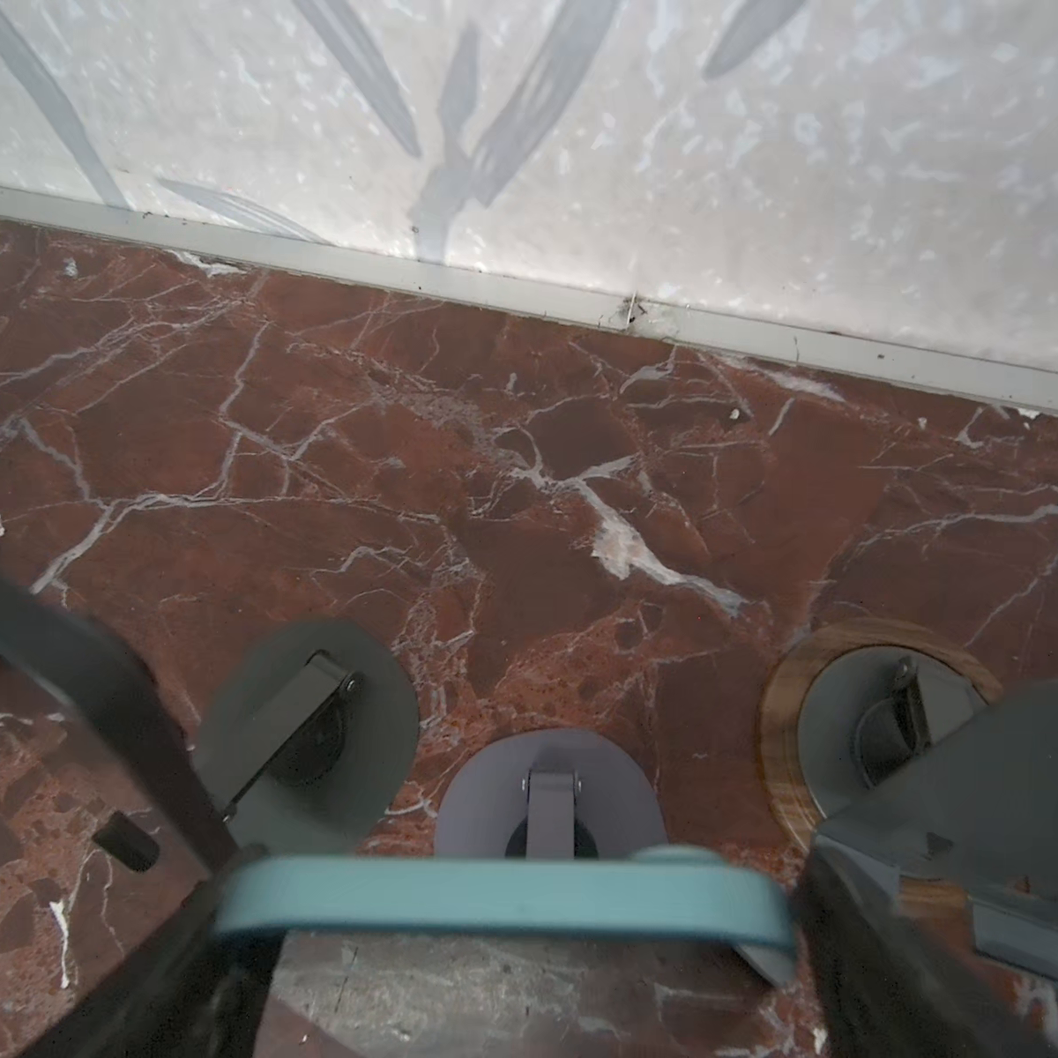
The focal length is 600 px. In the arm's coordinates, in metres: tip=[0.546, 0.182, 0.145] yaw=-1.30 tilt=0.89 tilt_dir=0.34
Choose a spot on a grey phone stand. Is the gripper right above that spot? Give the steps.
Grey phone stand: at (549, 796)
Going straight down, the gripper lands at: (523, 874)
Error right in the picture: about 0.000 m
Error up in the picture: about 0.014 m
Picture right, in the arm's axes = (cos(yaw), sin(yaw)) = (cos(-1.30), sin(-1.30)) = (0.267, -0.964)
Picture up, in the arm's axes = (-sin(yaw), cos(yaw)) = (0.964, 0.267)
Move = error right * picture right + error up * picture up = 0.000 * (0.267, -0.964) + 0.014 * (0.964, 0.267) = (0.013, 0.004) m
Goal = tip + move = (0.546, 0.182) + (0.013, 0.004) = (0.559, 0.186) m
Distance to move = sqrt(0.013^2 + 0.004^2) = 0.014 m
Lined up (within 0.02 m)? 0.014 < 0.02, so yes
